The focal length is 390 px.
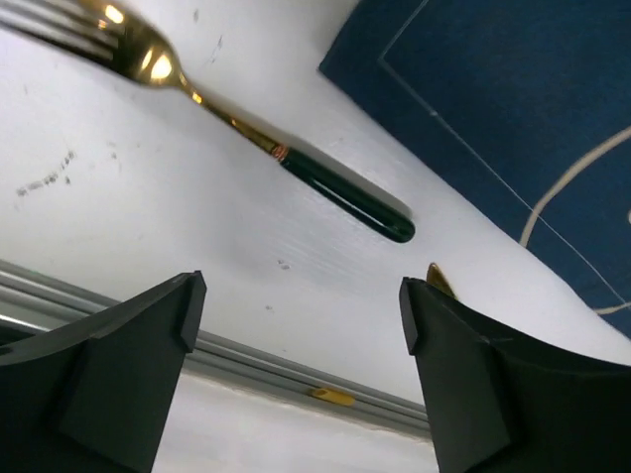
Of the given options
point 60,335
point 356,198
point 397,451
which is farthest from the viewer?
point 397,451

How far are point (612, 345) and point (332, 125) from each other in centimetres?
30.0

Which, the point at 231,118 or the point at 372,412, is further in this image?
the point at 372,412

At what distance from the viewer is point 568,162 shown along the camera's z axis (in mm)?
187

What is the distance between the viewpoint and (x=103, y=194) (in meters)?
0.19

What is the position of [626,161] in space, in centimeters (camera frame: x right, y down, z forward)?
(15.1, -3.7, 18.8)

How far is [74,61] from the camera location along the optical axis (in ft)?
0.49

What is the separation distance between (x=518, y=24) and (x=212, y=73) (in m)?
0.12

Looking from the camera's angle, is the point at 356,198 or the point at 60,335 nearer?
the point at 60,335

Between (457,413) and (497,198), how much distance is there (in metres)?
0.13

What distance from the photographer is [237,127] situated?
0.17 metres

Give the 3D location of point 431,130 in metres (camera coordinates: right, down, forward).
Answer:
(0.051, -0.047, 0.172)

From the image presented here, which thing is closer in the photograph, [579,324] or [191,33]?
[191,33]

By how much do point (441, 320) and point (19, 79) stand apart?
178 millimetres

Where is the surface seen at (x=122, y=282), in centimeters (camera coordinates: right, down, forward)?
(-11.4, 2.7, 22.9)

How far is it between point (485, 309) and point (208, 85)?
0.22m

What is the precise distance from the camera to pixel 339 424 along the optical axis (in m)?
0.36

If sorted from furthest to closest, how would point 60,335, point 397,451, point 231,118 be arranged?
point 397,451 > point 231,118 > point 60,335

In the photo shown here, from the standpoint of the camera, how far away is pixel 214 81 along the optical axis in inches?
6.15

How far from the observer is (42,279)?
22.4cm

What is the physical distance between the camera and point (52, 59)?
5.80 inches

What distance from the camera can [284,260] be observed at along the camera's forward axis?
225mm
